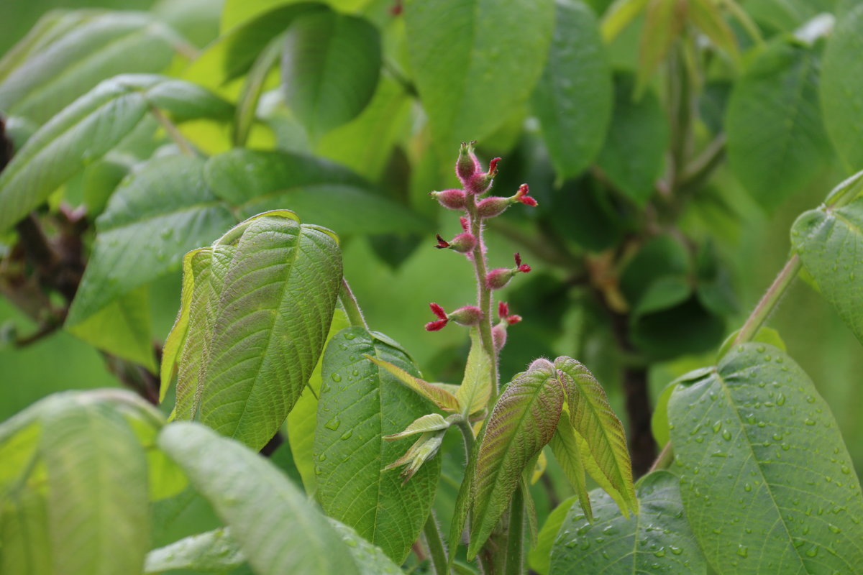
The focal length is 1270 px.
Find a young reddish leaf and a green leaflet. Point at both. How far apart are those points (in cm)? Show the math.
Young reddish leaf: pixel (513, 444), depth ~ 51.1 cm
Green leaflet: pixel (256, 323), depth ~ 52.2 cm
Offset across the image ~ 11.5 cm
Depth offset = 52.2 - 51.1 = 1.1 cm
Straight-line distance = sqrt(offset across the image**2 + depth offset**2) = sqrt(11.5**2 + 1.1**2) = 11.6 cm
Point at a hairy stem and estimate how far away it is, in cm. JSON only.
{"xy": [483, 295], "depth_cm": 54.8}
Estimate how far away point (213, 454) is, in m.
0.43
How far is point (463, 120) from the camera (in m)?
0.72
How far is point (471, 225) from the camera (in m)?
0.54
